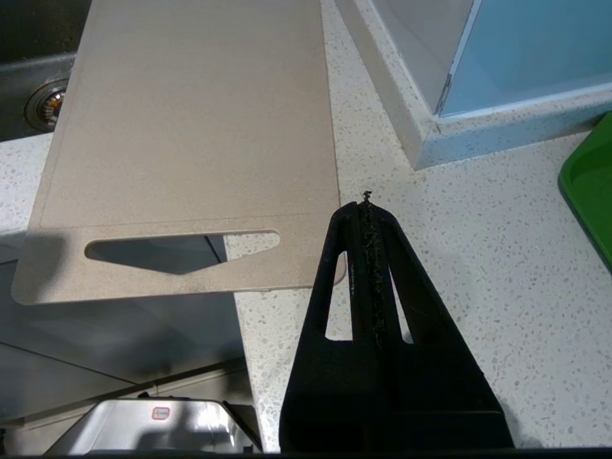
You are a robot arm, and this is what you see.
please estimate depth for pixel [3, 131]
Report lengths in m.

0.656 m

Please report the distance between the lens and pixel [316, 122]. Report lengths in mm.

385 mm

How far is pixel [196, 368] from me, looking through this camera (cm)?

100.2 cm

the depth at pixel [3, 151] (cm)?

38.8 cm

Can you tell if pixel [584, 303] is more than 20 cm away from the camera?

yes

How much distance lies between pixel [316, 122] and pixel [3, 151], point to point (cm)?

28.8 cm

